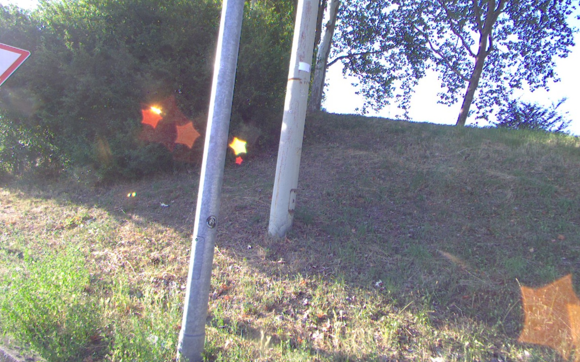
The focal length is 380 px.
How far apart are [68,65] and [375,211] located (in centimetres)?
746

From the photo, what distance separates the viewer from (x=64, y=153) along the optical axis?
851 cm

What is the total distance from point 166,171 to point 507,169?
7.78 metres

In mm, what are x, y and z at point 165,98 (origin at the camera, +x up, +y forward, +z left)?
(1923, 9315, 3019)

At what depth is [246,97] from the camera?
1001 centimetres

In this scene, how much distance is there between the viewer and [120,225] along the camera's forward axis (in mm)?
6527

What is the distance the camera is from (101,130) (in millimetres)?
9157

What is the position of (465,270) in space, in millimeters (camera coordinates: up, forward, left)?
(-1061, 4599, -2157)

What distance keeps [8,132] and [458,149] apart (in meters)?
11.3

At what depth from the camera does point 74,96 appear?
8.52m

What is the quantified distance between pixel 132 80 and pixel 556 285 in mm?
8996

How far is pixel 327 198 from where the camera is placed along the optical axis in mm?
7109

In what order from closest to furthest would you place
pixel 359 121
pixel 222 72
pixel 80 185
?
pixel 222 72
pixel 80 185
pixel 359 121

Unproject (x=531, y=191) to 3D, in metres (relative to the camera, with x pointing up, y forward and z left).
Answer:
(-0.19, 7.11, -4.57)

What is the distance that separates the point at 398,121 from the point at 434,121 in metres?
1.16

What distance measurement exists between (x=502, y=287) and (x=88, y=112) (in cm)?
901

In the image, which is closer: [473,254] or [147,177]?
[473,254]

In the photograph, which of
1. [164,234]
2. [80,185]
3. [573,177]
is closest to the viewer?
[164,234]

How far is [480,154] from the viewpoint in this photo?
9225 mm

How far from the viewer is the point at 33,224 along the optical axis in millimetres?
6857

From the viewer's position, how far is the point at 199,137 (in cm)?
951

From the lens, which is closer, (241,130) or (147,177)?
(147,177)
